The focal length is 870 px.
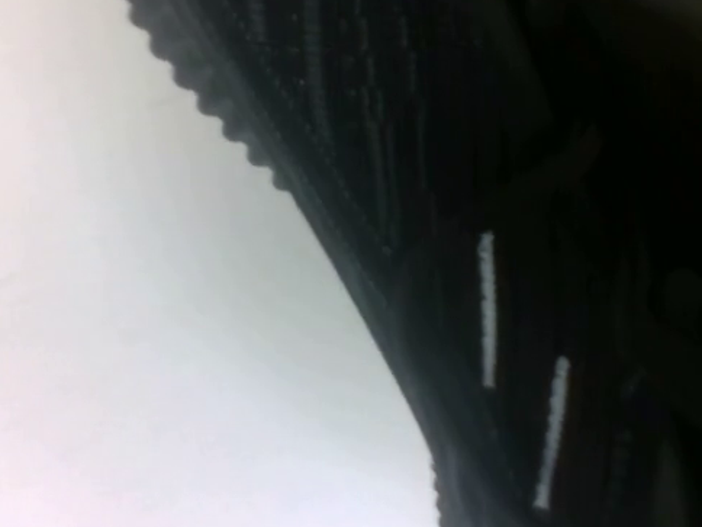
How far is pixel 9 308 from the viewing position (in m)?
0.358

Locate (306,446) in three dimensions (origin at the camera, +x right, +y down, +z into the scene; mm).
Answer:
(-18, 73, 350)

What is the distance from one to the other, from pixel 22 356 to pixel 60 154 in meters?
0.083

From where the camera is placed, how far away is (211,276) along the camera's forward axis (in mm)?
358

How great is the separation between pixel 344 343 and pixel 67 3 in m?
0.184

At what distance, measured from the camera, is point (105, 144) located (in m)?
0.365

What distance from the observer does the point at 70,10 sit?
1.222 ft

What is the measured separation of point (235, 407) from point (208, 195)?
0.287 feet

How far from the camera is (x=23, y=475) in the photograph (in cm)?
35.0

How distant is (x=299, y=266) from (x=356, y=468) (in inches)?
3.32

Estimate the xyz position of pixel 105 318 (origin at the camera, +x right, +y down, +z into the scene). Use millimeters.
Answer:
(-99, 22, 356)

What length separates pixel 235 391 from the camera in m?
0.353

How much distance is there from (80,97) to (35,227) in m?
0.057

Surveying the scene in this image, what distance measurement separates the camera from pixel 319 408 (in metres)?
0.352

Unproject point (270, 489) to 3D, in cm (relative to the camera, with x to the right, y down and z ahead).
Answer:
(-3.2, 9.0, 34.9)

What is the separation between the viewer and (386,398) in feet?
1.151

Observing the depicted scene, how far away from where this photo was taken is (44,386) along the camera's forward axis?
1.160 ft

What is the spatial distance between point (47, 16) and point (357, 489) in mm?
234
